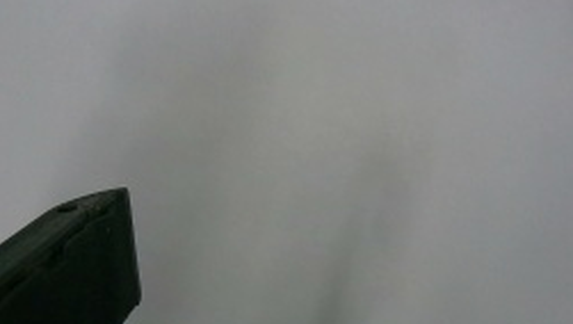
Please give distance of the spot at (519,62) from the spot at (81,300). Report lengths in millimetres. 216mm.
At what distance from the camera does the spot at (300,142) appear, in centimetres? 22.1cm.
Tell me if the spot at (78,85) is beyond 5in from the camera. Yes.
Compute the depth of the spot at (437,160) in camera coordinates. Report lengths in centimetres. 21.6cm.
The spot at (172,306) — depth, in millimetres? 206mm.
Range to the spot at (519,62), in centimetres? 22.6cm.
